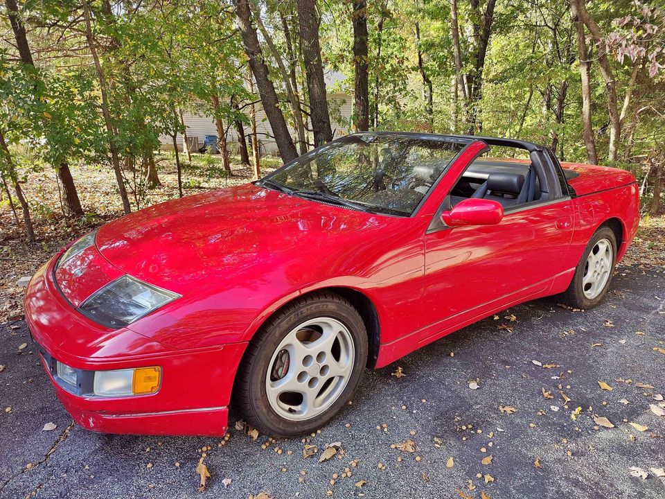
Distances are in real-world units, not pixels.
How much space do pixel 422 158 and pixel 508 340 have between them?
1.52 meters

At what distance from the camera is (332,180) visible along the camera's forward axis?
3.10 metres

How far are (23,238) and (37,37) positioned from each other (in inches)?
216

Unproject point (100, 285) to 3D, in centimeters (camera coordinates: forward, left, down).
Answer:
(208, 108, 17)

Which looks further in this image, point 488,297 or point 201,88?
point 201,88

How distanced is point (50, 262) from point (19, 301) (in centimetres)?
173

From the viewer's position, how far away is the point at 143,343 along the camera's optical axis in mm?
1772

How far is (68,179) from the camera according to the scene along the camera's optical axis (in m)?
6.63

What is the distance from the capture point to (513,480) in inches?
80.2

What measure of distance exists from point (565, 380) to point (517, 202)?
1.30 m

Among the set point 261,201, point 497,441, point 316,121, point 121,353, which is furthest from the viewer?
point 316,121

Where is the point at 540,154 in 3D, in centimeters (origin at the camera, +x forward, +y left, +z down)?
(339, -158, -72)

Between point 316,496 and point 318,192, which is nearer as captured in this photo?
point 316,496

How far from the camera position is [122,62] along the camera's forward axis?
18.9ft

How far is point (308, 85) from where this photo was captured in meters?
6.47

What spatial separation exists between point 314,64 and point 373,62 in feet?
8.69

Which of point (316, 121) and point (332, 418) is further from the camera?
point (316, 121)

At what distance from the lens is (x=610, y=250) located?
4031mm

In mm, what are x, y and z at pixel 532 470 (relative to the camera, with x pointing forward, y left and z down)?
(2100, -938, 1036)

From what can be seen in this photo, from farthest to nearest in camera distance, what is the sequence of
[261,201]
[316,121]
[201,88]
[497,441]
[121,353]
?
[316,121] > [201,88] > [261,201] > [497,441] > [121,353]

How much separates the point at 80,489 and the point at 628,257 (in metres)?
6.05

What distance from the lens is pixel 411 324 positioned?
256 centimetres

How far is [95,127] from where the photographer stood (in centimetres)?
489
